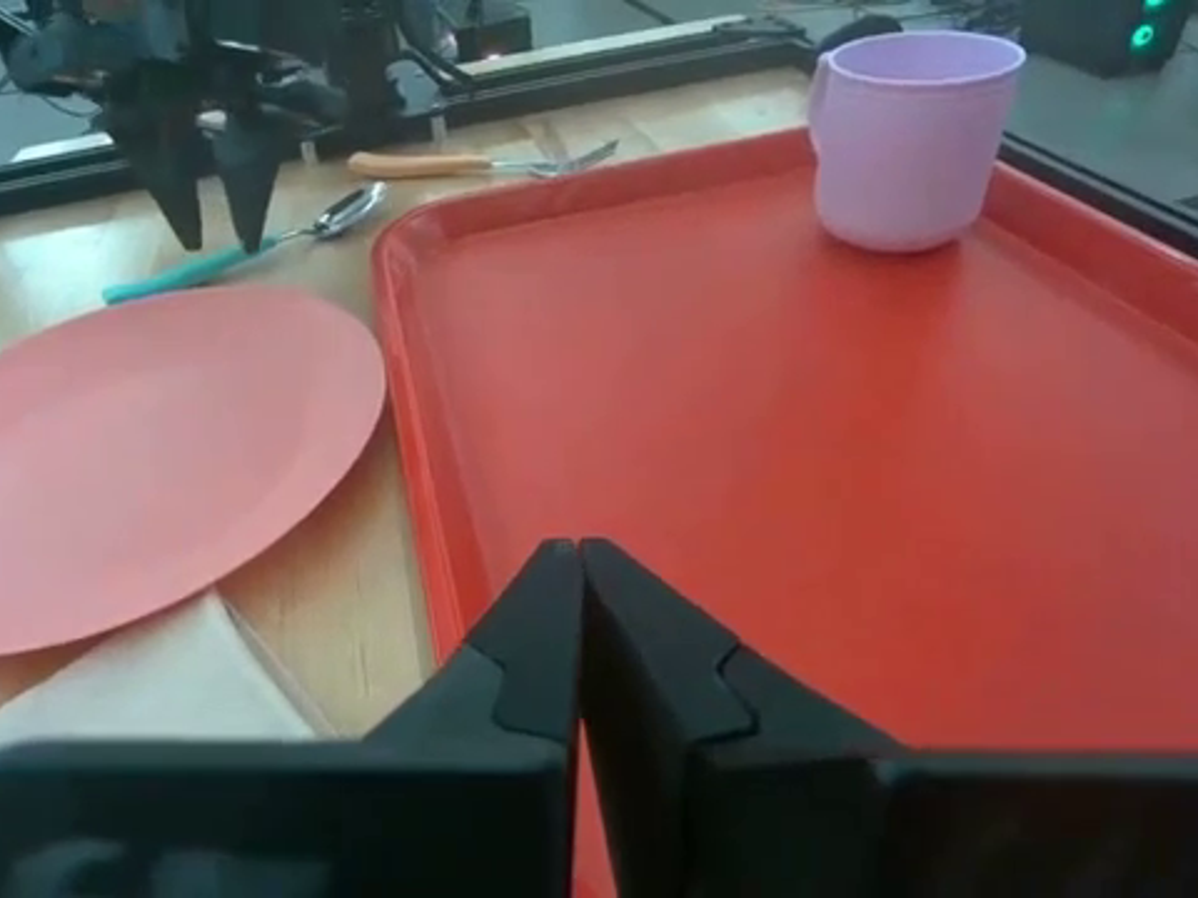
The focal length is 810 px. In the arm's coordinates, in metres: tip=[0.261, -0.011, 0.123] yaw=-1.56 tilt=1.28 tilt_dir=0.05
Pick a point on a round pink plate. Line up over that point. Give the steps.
Round pink plate: at (116, 460)
Spot straight below the gripper: below the picture
Offset right in the picture ≈ -0.206 m
Offset up in the picture ≈ 0.212 m
Picture right, in the arm's axes = (cos(yaw), sin(yaw)) = (cos(-1.56), sin(-1.56)) = (0.011, -1.000)
Picture up, in the arm's axes = (-sin(yaw), cos(yaw)) = (1.000, 0.011)
Move = offset right * picture right + offset up * picture up = -0.206 * (0.011, -1.000) + 0.212 * (1.000, 0.011) = (0.210, 0.208) m
New position = tip + move = (0.261, -0.011) + (0.210, 0.208) = (0.471, 0.197) m
Length of the move = sqrt(0.210^2 + 0.208^2) = 0.296 m
Lined up before moving (within 0.02 m)? 0.296 >= 0.02, so no
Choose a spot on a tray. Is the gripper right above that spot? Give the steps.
Tray: at (942, 452)
Spot straight below the gripper: below the picture
Offset right in the picture ≈ 0.140 m
Offset up in the picture ≈ 0.165 m
Picture right, in the arm's axes = (cos(yaw), sin(yaw)) = (cos(-1.56), sin(-1.56)) = (0.011, -1.000)
Picture up, in the arm's axes = (-sin(yaw), cos(yaw)) = (1.000, 0.011)
Move = offset right * picture right + offset up * picture up = 0.140 * (0.011, -1.000) + 0.165 * (1.000, 0.011) = (0.167, -0.138) m
New position = tip + move = (0.261, -0.011) + (0.167, -0.138) = (0.428, -0.149) m
Length of the move = sqrt(0.167^2 + (-0.138)^2) = 0.217 m
Lined up (within 0.02 m)? 0.217 >= 0.02, so no
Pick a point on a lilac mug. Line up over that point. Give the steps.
Lilac mug: at (914, 88)
Spot straight below the gripper: below the picture
Offset right in the picture ≈ 0.176 m
Offset up in the picture ≈ 0.317 m
Picture right, in the arm's axes = (cos(yaw), sin(yaw)) = (cos(-1.56), sin(-1.56)) = (0.011, -1.000)
Picture up, in the arm's axes = (-sin(yaw), cos(yaw)) = (1.000, 0.011)
Move = offset right * picture right + offset up * picture up = 0.176 * (0.011, -1.000) + 0.317 * (1.000, 0.011) = (0.319, -0.173) m
New position = tip + move = (0.261, -0.011) + (0.319, -0.173) = (0.580, -0.184) m
Length of the move = sqrt(0.319^2 + (-0.173)^2) = 0.363 m
Lined up before moving (within 0.02 m)? 0.363 >= 0.02, so no
